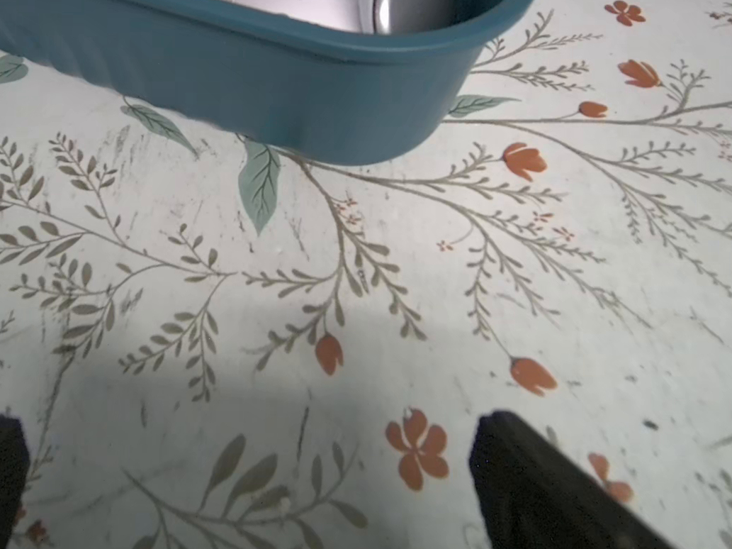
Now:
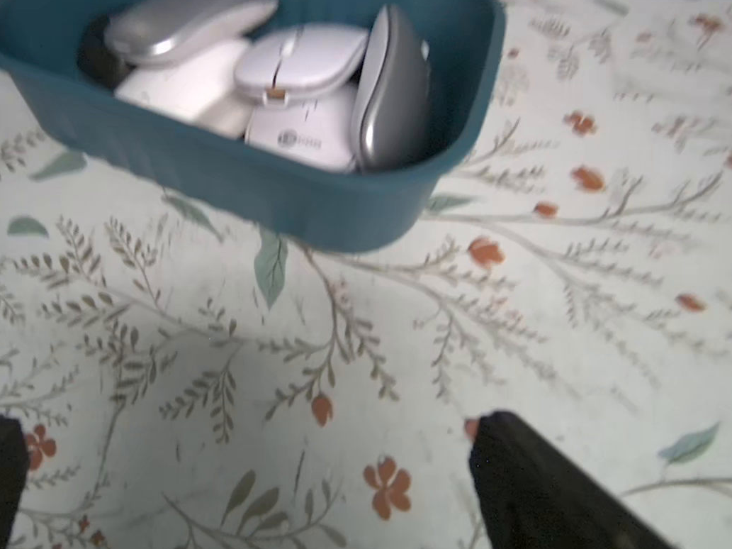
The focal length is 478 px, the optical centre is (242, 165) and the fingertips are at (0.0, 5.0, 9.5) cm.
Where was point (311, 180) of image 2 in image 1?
[317, 49]
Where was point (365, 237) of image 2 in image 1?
[377, 140]
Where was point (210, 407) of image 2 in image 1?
[185, 357]
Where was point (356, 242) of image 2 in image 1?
[365, 149]
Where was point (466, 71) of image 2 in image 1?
out of view
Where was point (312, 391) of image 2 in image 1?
[316, 332]
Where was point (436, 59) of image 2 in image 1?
out of view
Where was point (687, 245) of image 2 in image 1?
out of view
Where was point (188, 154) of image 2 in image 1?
[154, 40]
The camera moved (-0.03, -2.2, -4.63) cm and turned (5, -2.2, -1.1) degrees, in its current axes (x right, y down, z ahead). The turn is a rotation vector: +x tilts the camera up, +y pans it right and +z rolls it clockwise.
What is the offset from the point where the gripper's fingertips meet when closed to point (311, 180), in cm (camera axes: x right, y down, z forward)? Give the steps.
Match in image 1: (317, 49)
Lens distortion: small
Corrected for the turn = (317, 49) rotated by (-5, 2.2, 1.1) degrees = (336, 93)
Parallax in y = 93 - 180 = -87 px
Pixels from centre = 93 - 165 = -72 px
Depth = (focal length · move down - pixels from centre · move ahead) / parallax = (478 · (-2.2) - (-72) · (-4.63)) / (-87) = (-1051.6 - 333.36) / (-87) = -1384.96 / (-87) = 15.9 cm
Right of the camera = (x - centre x) · depth / focal length = (311 - 242) · 15.9 / 478 = 2.3 cm
Down from the camera = (y - centre y) · depth / focal length = (180 - 165) · 15.9 / 478 = 0.5 cm
Offset = (right, down, depth) - fingertips = (2.3, 0.5, 15.9) - (0.0, 5.0, 9.5) = (2.3, -4.5, 6.4) cm
Between the fingers? no
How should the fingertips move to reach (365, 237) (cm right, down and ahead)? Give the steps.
Match in image 1: (377, 140)
Lens distortion: small, but non-square pixels can throw off triangulation
Depth by eye ≈ 20.1 cm
Right of the camera ≈ 5.2 cm
Down from the camera ≈ 2.8 cm
Offset = (right, down, depth) - fingertips = (5.2, 2.8, 20.1) - (0.0, 5.0, 9.5) = (5.2, -2.2, 10.6) cm
Between the fingers? no
